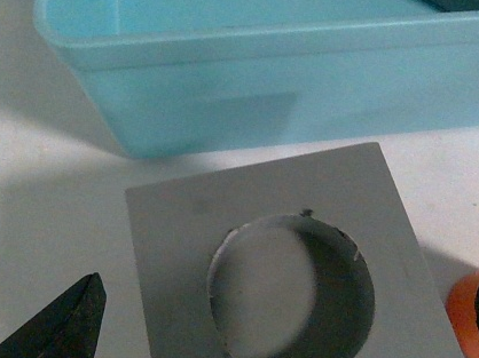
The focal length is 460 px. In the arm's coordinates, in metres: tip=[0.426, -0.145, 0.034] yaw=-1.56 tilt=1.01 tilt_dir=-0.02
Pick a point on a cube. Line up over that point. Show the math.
Cube: pixel (292, 296)
Spot straight below the gripper: (256, 317)
Error right in the image ≈ 0.012 m
Error up in the image ≈ 0.008 m
Image right, in the arm's axes = (cos(yaw), sin(yaw)) = (cos(-1.56), sin(-1.56)) = (0.011, -1.000)
Image up, in the arm's axes = (-sin(yaw), cos(yaw)) = (1.000, 0.011)
Move = error right · image right + error up · image up = 0.012 · (0.011, -1.000) + 0.008 · (1.000, 0.011) = (0.008, -0.012) m
Goal = tip + move = (0.426, -0.145) + (0.008, -0.012) = (0.434, -0.157) m
Distance to move = √(0.008² + (-0.012)²) = 0.014 m
Already lined up (within 0.02 m)? 0.014 < 0.02, so yes
